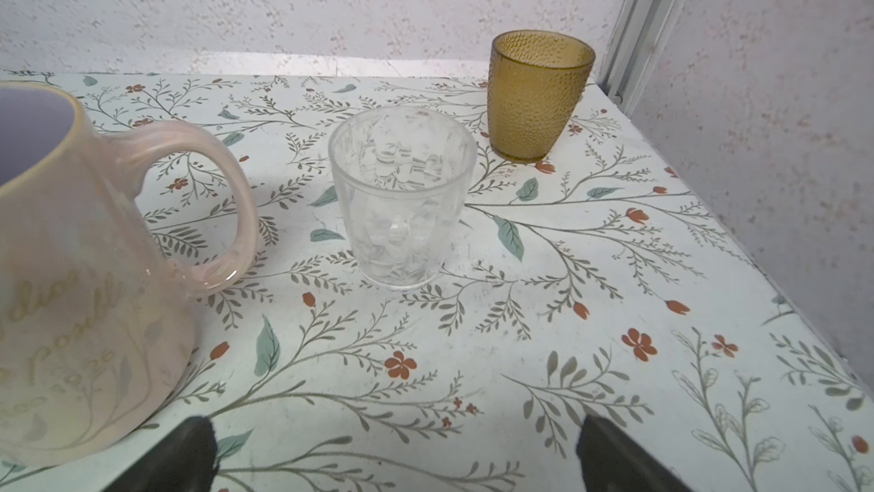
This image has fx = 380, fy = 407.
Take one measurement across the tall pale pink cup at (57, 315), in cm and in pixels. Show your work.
Actual size ~ 13.9 cm
Edges: (57, 90), (57, 463)
Size in the image = 463 - 90 = 373 px
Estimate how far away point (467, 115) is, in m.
0.37
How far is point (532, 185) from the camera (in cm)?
29.7
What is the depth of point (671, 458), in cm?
16.4
